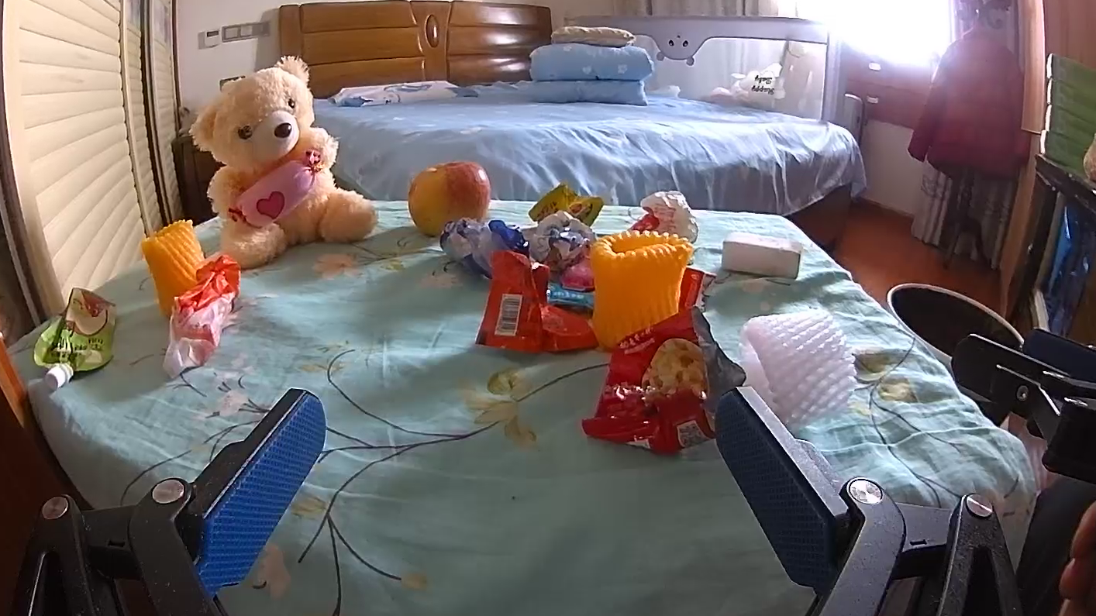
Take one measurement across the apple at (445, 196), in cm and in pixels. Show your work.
Physical size ≈ 9.2 cm
Opposite edges: (409, 209), (488, 182)
Size in the image = √((488 − 409)² + (209 − 182)²) = 83 px
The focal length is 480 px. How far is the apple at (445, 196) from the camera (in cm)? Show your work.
Depth = focal length × physical size / size in the image = 480 × 9.2 / 83 = 53.2 cm
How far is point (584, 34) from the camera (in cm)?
190.7
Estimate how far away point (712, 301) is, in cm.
37.2
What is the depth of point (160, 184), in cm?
139.5
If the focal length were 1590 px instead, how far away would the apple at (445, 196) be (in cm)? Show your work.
Depth = focal length × physical size / size in the image = 1590 × 9.2 / 83 = 176.2 cm
